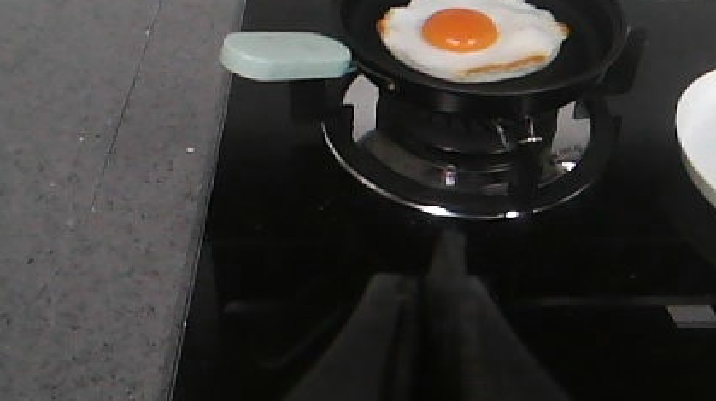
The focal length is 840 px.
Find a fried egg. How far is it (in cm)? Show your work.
Position in the image: (479, 33)
Edge pixels: (380, 34), (566, 34)
Size in the image = 566 − 380 = 186 px
Actual size ≈ 10.5 cm
Distance = focal length × actual size / size in the image = 840 × 10.5 / 186 = 47.4 cm
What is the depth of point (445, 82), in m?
0.41
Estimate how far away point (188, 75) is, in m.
0.54
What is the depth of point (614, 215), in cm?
46.5
